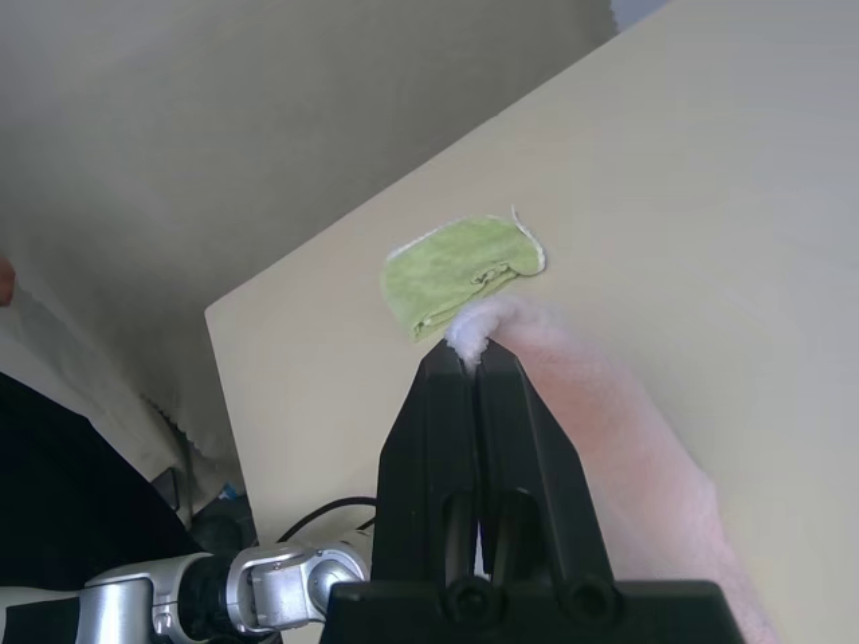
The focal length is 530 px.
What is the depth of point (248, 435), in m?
0.569
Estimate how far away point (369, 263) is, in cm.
66.0
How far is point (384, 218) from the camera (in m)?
0.706
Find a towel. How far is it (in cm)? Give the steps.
Location: (461, 262)
Opposite edges: (389, 305), (525, 229)
Span in the image = √((525 − 389)² + (305 − 229)²) = 156 px
Real span ≈ 17.2 cm
Distance = focal length × real span / span in the image = 530 × 17.2 / 156 = 58.4 cm
